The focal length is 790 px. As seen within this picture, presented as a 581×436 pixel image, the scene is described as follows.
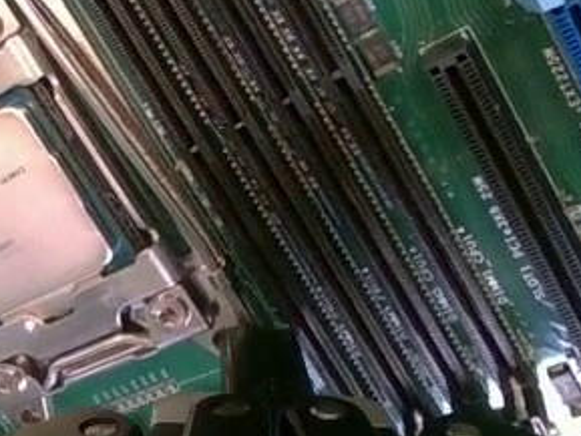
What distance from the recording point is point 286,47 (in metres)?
0.14

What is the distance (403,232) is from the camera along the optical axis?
0.15 metres

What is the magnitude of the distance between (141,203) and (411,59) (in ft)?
0.19

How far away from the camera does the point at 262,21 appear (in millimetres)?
136

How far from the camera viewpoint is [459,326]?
15.9 cm

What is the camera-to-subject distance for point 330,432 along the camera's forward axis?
109 millimetres

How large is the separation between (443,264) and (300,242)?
0.088 feet

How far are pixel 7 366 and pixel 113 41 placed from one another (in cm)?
8.1

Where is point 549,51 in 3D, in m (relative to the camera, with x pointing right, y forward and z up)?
(0.043, 0.137, 0.028)

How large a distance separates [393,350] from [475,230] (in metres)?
0.03

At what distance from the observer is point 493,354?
0.16 meters

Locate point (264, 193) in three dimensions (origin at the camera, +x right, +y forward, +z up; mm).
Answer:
(-5, 151, 5)

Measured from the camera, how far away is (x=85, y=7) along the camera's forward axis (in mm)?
142

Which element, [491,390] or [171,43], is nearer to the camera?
[171,43]

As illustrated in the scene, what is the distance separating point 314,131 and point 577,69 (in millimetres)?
44

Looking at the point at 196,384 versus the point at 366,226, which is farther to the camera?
the point at 196,384

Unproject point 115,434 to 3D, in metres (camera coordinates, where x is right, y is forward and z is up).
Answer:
(-0.023, 0.105, -0.028)

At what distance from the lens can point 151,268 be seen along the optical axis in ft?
0.52

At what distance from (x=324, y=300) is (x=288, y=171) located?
28mm

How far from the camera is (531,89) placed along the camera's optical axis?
0.14 metres
